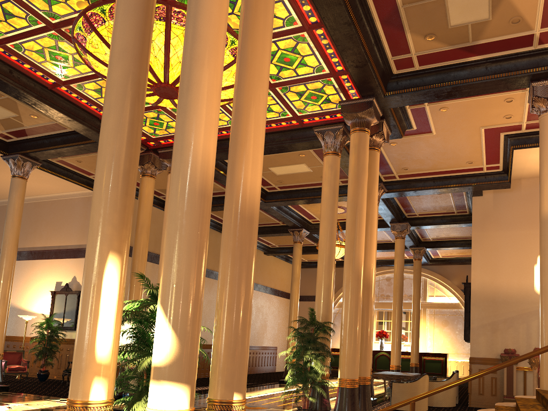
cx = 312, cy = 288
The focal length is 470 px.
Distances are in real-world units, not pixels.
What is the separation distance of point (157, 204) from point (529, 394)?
42.4 ft

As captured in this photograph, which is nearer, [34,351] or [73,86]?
[73,86]

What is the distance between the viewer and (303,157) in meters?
11.9

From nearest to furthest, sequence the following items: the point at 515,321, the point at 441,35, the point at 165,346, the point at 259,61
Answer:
the point at 165,346 → the point at 259,61 → the point at 441,35 → the point at 515,321

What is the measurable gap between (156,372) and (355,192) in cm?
564

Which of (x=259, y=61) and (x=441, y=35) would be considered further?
(x=441, y=35)

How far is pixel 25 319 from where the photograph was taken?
14.9m

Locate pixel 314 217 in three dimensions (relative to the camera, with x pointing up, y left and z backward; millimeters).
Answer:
(2638, -122, -17189)

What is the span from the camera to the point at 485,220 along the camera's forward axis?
13152 millimetres

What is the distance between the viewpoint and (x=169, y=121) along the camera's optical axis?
10177mm

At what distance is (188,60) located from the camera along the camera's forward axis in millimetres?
3838

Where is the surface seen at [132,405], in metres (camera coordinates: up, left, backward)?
(-1.06, 1.59, -4.20)

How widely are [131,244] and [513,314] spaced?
38.2 feet

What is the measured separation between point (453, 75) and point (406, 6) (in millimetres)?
1757

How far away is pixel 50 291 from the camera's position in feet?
51.0

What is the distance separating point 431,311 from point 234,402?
2114cm

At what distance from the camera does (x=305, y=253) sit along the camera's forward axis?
74.6 feet

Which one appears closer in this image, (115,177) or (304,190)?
(115,177)

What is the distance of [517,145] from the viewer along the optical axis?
33.2ft

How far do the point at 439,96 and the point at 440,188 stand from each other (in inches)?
191

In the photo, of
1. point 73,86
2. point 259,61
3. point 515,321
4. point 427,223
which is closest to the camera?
point 259,61

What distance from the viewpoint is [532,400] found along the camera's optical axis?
701cm

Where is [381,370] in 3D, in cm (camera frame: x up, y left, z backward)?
(-384, -338, -2188)
